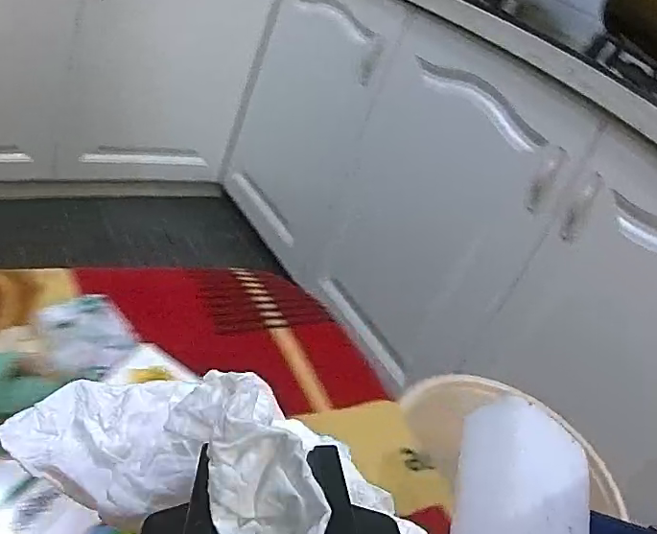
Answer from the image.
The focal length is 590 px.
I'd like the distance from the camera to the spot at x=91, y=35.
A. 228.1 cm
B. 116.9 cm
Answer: B. 116.9 cm
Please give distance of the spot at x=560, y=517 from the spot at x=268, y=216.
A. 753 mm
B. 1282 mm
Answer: B. 1282 mm
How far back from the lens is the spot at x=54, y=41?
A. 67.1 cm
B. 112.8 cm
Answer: B. 112.8 cm
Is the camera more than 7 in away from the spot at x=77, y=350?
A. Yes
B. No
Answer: A. Yes
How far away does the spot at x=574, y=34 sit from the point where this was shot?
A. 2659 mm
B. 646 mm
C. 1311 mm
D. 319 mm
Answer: C. 1311 mm
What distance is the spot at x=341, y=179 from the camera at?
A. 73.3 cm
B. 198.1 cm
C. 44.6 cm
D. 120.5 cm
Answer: D. 120.5 cm
